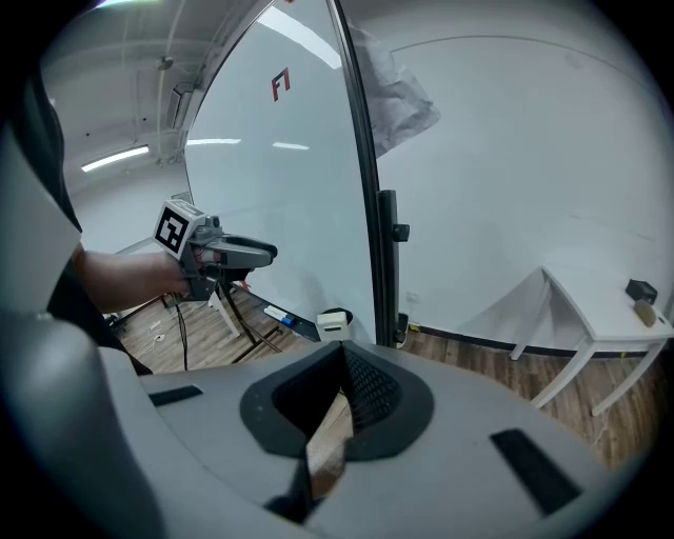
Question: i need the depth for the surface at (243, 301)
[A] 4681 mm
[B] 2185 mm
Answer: B

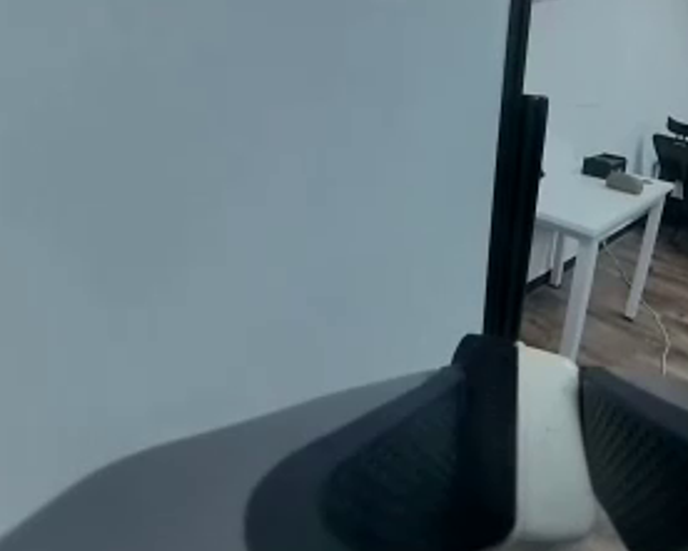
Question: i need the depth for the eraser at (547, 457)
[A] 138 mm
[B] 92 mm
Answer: B

